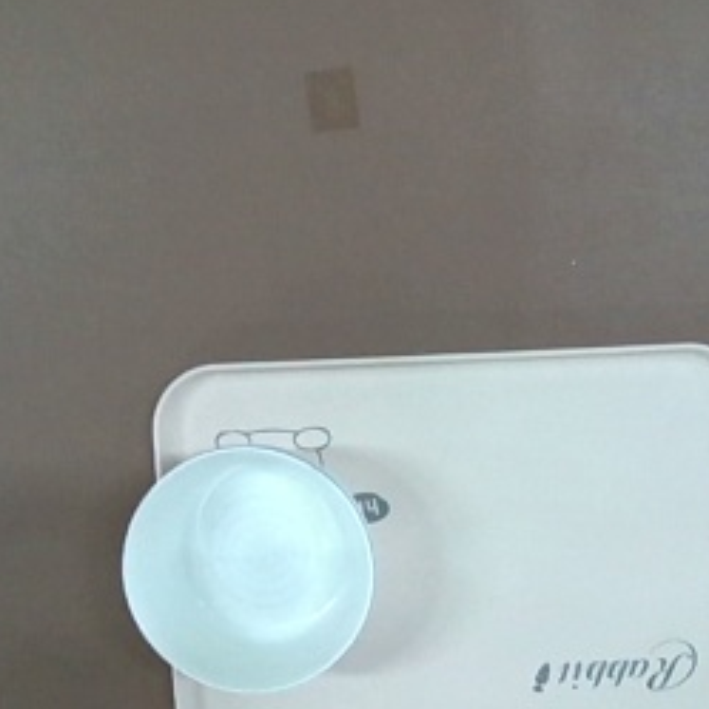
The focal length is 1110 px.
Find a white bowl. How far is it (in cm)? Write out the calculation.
Position in the image: (249, 550)
Edge pixels: (123, 569), (371, 569)
Size in the image = 371 − 123 = 248 px
Actual size ≈ 11.8 cm
Distance = focal length × actual size ÷ size in the image = 1110 × 11.8 ÷ 248 = 52.8 cm
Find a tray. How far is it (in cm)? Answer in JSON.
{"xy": [553, 496], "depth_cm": 57.2}
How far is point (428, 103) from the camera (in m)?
0.549
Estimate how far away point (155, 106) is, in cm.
55.1
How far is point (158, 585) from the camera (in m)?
0.536
